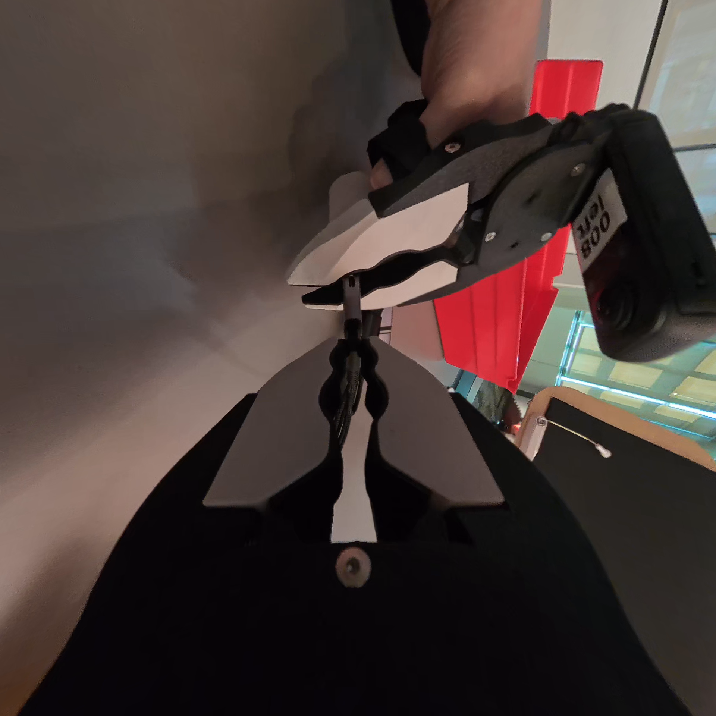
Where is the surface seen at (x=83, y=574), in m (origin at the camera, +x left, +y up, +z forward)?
(0.131, -0.104, 0.144)

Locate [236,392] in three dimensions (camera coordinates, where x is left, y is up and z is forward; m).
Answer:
(0.075, -0.021, 0.184)

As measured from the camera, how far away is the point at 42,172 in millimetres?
101

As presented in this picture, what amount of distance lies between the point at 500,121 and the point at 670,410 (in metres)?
6.358

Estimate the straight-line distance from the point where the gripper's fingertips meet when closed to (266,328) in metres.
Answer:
0.072

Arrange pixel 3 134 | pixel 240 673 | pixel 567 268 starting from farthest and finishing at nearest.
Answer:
1. pixel 567 268
2. pixel 3 134
3. pixel 240 673

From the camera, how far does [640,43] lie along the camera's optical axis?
1.782 metres

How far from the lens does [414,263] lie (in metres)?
0.166

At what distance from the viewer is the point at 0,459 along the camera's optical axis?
111 millimetres

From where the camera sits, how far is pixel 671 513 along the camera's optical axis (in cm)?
37.0

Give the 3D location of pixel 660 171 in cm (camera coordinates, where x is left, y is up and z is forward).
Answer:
(-12.2, 7.5, 12.1)

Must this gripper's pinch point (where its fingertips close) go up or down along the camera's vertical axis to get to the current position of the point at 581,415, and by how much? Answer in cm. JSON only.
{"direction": "down", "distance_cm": 8.7}

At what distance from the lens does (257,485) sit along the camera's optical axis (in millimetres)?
68

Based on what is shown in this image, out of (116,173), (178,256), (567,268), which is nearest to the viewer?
(116,173)

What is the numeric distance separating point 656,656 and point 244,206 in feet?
1.891

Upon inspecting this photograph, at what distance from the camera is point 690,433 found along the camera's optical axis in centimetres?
462.1

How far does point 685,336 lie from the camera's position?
108 mm

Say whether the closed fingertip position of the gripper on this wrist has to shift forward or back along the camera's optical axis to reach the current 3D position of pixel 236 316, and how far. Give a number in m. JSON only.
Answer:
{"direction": "forward", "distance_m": 0.026}

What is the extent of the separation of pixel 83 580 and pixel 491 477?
19.6 cm

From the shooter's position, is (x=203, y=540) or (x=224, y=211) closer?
(x=203, y=540)

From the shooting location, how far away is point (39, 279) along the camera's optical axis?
0.107 metres

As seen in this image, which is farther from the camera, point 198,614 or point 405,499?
point 405,499

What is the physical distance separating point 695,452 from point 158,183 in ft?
2.035

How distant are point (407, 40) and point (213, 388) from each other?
0.274m

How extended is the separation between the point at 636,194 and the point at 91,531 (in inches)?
11.00

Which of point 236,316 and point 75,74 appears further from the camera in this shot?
point 236,316

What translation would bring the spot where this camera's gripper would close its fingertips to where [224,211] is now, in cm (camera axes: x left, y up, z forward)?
(6.6, 6.7, 0.5)
